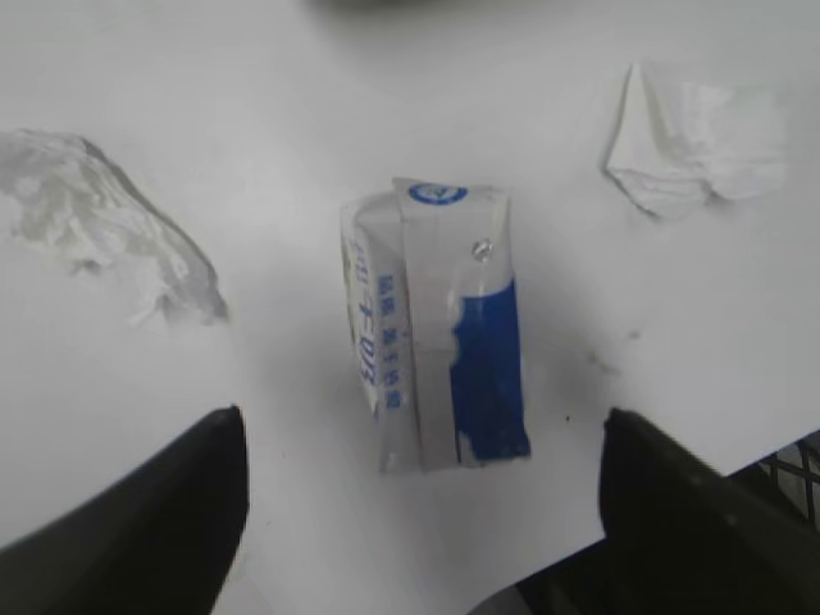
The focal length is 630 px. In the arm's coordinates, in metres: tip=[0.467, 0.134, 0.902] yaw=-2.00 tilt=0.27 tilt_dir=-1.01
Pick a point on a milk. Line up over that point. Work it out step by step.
Milk: pixel (437, 338)
Going straight down, the gripper lands at: (403, 405)
Error right in the image ≈ 0.009 m
Error up in the image ≈ 0.016 m
Image right, in the arm's axes = (cos(yaw), sin(yaw)) = (cos(-2.00), sin(-2.00)) = (-0.416, -0.909)
Image up, in the arm's axes = (-sin(yaw), cos(yaw)) = (0.909, -0.416)
Move = error right × image right + error up × image up = 0.009 × (-0.416, -0.909) + 0.016 × (0.909, -0.416) = (0.011, -0.015) m
Target = tip + move = (0.467, 0.134) + (0.011, -0.015) = (0.478, 0.119) m
Distance to move = √(0.011² + (-0.015)²) = 0.019 m
Lined up to begin with (within 0.02 m)? 0.019 < 0.02, so yes
